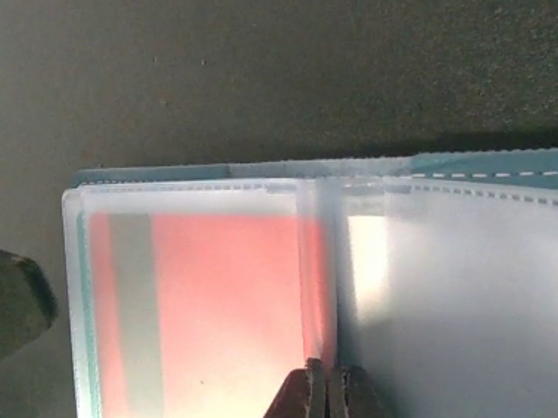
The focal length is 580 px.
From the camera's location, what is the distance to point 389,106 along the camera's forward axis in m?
0.088

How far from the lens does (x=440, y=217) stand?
76 millimetres

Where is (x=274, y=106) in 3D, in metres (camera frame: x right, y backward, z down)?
(-0.001, -0.106, -0.019)

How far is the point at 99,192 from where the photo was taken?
0.122 meters

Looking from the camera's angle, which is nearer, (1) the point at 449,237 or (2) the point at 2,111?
(1) the point at 449,237

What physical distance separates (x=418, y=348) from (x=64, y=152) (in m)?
0.128

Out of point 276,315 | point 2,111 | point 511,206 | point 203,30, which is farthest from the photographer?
point 2,111

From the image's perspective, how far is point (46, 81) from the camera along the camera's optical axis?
0.175 m

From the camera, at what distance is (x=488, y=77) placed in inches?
3.00

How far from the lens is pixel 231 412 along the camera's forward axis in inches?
4.03

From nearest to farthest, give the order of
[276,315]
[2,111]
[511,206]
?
[511,206], [276,315], [2,111]

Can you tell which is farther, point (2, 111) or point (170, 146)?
point (2, 111)

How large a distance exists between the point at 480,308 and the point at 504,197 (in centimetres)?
1.4

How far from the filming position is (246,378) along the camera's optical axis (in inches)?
3.92

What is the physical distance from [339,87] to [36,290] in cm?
7.8

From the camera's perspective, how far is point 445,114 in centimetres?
8.1

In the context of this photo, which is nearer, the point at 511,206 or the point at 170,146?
the point at 511,206

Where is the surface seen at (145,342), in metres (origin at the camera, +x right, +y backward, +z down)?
(-0.026, -0.116, 0.026)

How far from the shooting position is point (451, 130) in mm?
81

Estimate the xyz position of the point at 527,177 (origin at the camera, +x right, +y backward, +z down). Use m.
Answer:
(0.031, -0.070, -0.004)

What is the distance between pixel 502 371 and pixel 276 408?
30 mm

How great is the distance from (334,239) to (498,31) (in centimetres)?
3.7

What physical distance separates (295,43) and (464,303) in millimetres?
54
